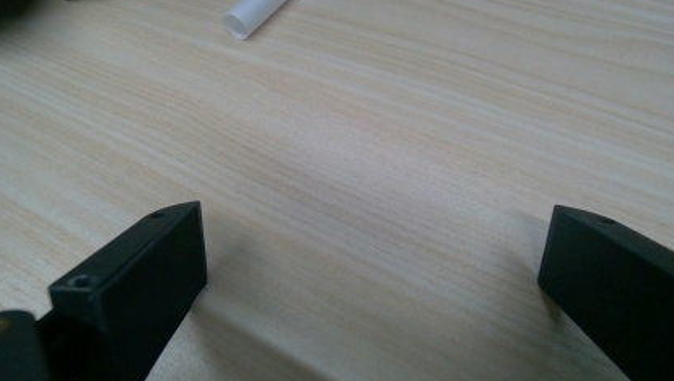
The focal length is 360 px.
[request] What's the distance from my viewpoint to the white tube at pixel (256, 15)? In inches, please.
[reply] 5.3
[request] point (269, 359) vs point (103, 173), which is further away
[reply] point (103, 173)
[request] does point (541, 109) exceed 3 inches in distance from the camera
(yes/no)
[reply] yes
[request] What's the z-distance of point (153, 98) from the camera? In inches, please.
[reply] 5.0
